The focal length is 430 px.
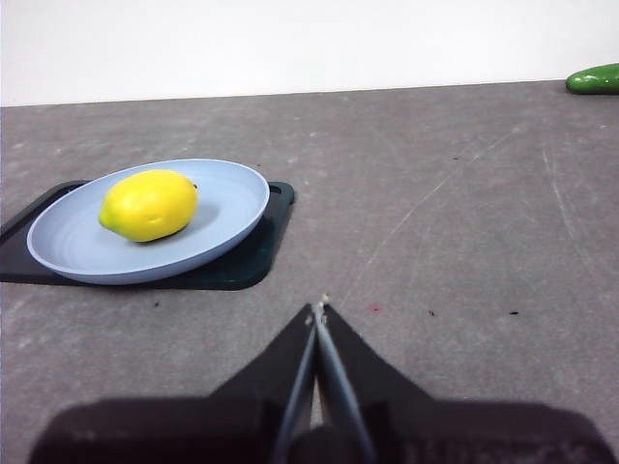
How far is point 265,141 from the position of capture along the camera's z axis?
57.5cm

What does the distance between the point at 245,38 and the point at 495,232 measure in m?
0.528

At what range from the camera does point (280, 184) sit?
0.453 metres

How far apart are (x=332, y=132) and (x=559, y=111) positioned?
303 millimetres

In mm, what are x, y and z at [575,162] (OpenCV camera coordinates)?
(268, -71, 455)

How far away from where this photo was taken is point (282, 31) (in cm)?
69.1

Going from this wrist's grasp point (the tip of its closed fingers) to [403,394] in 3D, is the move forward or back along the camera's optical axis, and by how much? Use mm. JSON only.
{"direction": "back", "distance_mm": 43}

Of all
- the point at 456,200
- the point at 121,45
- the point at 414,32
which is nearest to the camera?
the point at 456,200

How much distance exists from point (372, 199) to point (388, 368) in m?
0.343

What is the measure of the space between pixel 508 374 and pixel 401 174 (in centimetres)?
25.9

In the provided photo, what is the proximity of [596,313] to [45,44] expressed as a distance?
858mm

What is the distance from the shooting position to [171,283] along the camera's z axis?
0.334m

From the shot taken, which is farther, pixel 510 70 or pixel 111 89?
pixel 111 89

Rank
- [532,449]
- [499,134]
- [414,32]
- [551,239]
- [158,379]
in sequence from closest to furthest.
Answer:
[532,449], [158,379], [551,239], [499,134], [414,32]

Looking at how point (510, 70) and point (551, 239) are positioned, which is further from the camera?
point (510, 70)

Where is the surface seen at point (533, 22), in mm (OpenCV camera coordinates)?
(323, -312, 655)

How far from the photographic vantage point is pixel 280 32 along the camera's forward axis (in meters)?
0.692

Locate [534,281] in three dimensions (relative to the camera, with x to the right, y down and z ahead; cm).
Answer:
(15.4, 3.6, 31.1)

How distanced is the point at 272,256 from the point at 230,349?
9.6 cm

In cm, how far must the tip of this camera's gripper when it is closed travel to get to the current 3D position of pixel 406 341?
16.7

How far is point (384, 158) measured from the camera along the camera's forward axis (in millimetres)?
505

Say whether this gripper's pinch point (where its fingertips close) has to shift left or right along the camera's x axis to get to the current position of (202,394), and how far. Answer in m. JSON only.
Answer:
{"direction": "left", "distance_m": 0.067}

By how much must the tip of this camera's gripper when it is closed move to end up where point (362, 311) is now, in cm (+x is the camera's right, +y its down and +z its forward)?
(3.0, 2.6, 17.7)

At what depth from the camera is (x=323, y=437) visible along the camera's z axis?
8.8 cm

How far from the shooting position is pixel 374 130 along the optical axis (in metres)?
0.578

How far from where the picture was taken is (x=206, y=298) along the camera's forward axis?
324mm

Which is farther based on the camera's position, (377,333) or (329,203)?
(329,203)
